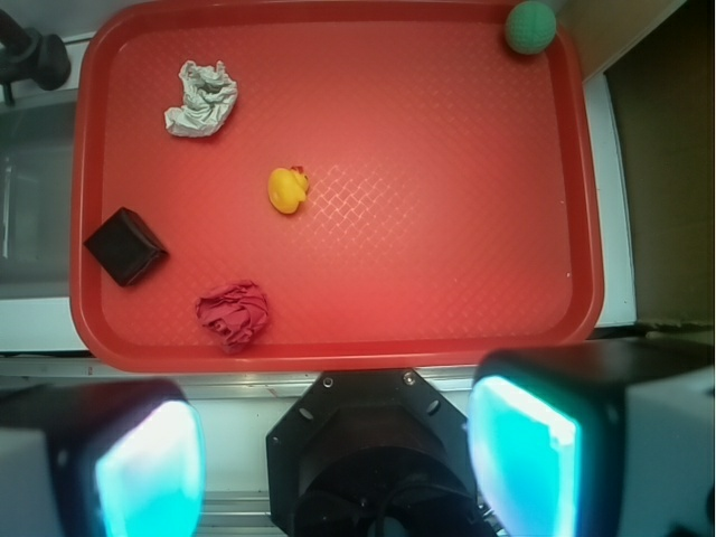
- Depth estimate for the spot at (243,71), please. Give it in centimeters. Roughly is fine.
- The spot at (243,71) sits about 31 cm away.
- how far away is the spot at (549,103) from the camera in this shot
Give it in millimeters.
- Around 306 mm.
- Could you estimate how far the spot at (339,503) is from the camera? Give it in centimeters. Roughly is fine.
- Roughly 19 cm.
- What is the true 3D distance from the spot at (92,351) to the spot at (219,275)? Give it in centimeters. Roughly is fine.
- Just about 11 cm.
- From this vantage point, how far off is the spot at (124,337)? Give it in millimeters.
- Depth: 295 mm.
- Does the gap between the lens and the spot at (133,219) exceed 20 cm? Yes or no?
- yes
